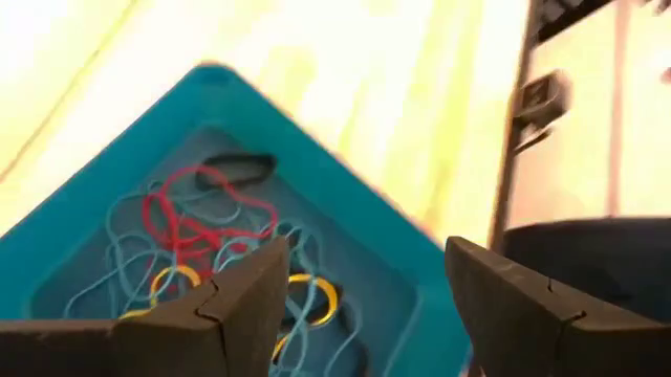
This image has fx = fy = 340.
the teal bin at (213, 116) side relative to gripper (left/right): left
the teal bin approach-axis distance ahead of gripper (millimetres): 157
Camera frame vertical offset sign from the tool axis for the teal bin: up
